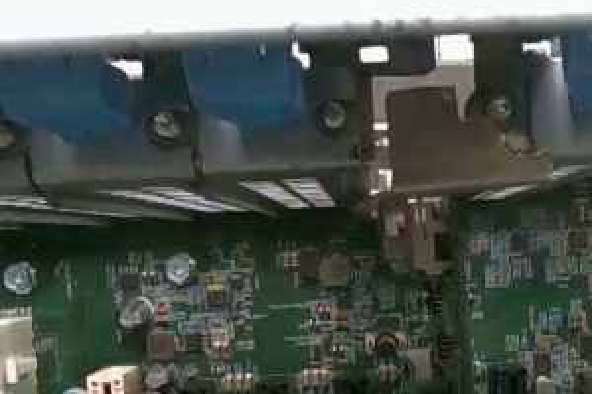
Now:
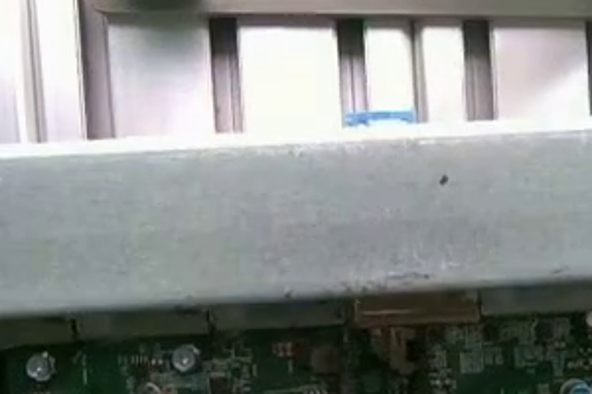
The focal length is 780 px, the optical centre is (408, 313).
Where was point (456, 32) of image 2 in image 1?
out of view
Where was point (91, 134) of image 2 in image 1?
hidden
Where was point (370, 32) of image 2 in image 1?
out of view
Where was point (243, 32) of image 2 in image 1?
out of view
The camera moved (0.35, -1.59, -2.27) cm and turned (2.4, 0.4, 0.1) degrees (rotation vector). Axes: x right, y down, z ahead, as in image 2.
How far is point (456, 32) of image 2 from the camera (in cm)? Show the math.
Same point in image 1: out of view, so can't triangulate
Depth by eye ≈ 24.6 cm
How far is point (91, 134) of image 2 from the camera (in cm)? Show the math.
Same point in image 1: hidden, so can't triangulate
Depth by eye ≈ 24.0 cm
